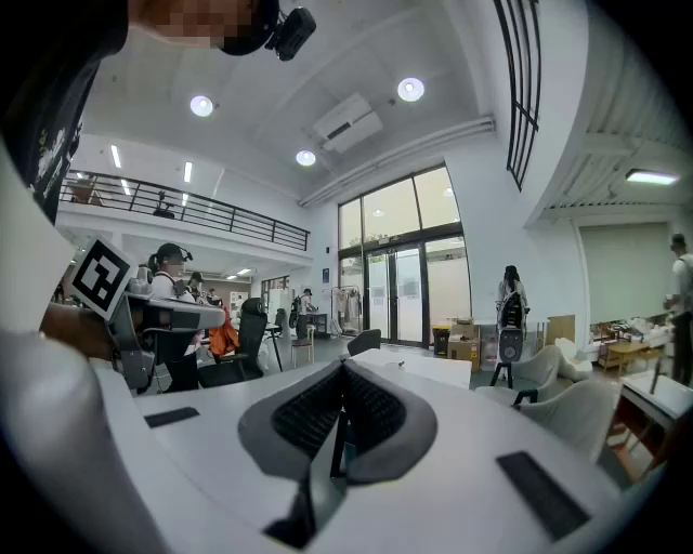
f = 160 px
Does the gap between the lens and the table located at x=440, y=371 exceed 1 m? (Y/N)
N

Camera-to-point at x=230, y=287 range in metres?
around 5.96 m

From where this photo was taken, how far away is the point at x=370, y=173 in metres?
around 4.03 m

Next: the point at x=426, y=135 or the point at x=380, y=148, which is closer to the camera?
the point at x=426, y=135

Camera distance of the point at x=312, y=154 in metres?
around 3.49 m

